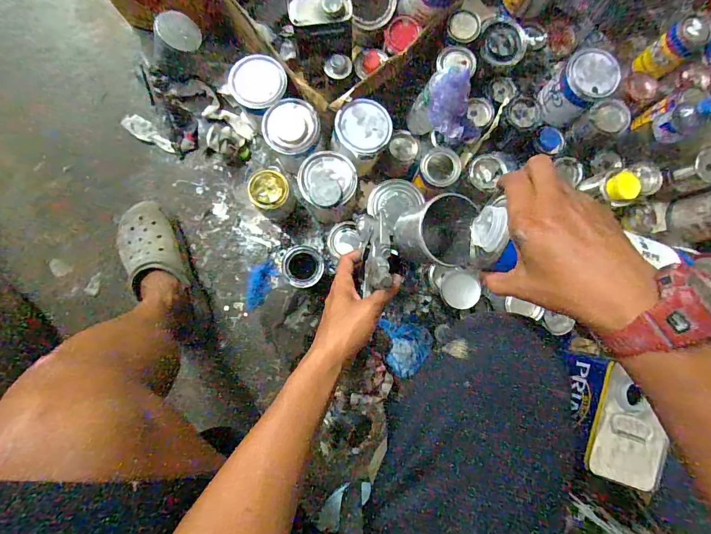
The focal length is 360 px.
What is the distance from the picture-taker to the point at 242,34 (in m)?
0.803

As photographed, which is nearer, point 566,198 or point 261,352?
point 566,198

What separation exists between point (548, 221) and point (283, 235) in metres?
0.581

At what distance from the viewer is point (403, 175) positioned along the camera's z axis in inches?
28.52

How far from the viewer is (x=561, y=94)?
0.707m

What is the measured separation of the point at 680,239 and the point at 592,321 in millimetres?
709

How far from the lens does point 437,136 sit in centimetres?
72.0

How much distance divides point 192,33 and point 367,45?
0.365m

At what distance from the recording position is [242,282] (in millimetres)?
777

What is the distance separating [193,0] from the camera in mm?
729

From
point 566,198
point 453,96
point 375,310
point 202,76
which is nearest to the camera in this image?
point 566,198

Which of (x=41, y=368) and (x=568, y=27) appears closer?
(x=41, y=368)

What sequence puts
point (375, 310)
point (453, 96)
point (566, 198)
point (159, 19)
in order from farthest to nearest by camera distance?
point (159, 19) → point (453, 96) → point (375, 310) → point (566, 198)

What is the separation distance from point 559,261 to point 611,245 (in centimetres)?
3.8

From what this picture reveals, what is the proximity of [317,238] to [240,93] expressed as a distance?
31.0 cm

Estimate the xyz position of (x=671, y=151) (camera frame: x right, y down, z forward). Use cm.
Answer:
(62.0, -22.7, 68.6)

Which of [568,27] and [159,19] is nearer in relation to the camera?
[159,19]

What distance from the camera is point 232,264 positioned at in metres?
0.776

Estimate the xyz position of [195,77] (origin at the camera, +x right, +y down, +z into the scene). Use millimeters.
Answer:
(-342, -409, 790)

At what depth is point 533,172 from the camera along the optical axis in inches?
12.49

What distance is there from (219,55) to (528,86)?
2.228ft

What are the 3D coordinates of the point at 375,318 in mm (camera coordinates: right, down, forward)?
(24, 59, 422)

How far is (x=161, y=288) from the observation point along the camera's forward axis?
2.150 feet
